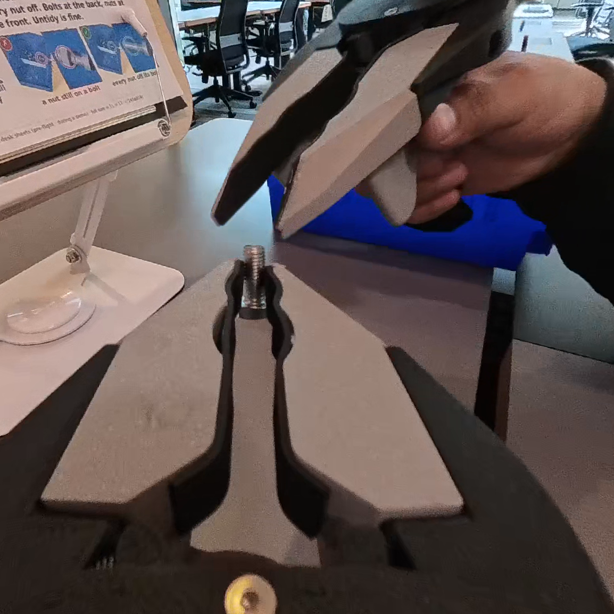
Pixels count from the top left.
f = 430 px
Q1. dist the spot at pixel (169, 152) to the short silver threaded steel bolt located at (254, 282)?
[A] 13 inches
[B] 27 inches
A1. B

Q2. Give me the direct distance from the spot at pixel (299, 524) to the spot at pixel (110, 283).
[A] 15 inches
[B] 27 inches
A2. A

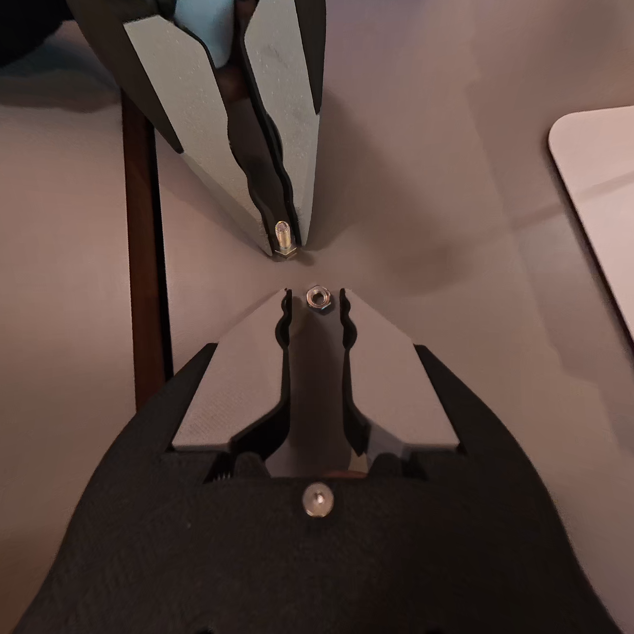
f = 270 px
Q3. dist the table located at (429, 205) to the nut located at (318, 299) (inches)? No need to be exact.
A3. 4 inches

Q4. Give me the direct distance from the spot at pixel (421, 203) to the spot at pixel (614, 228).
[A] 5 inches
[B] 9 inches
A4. A

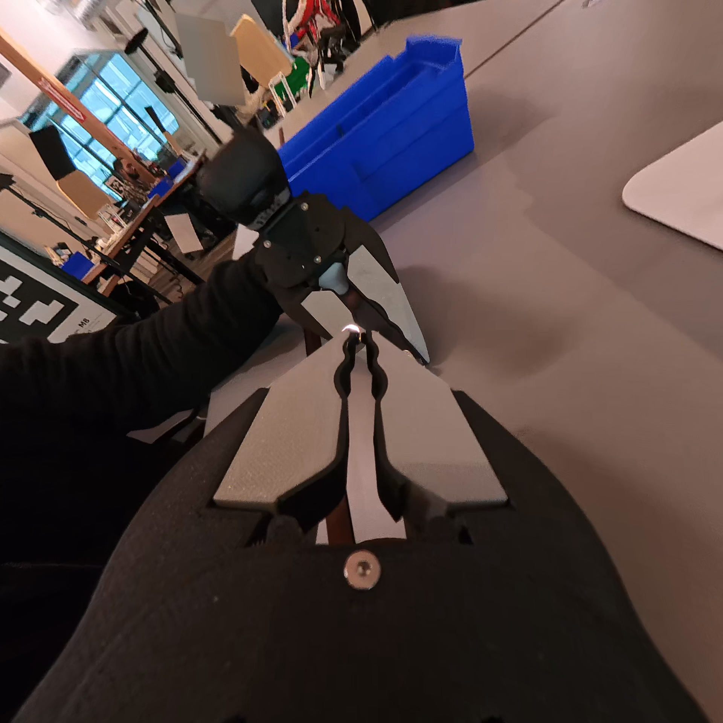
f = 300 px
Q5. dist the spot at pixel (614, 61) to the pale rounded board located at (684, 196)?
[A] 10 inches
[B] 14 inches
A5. A

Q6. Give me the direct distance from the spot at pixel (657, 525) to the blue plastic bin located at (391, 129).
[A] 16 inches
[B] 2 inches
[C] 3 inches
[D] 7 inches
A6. A

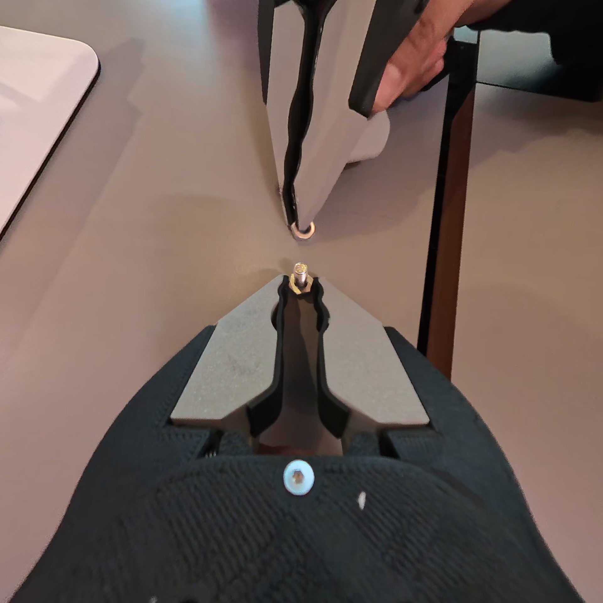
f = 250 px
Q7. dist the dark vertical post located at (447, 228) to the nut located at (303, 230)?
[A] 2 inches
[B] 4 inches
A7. B

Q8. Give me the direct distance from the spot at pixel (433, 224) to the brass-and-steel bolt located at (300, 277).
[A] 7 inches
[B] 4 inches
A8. B

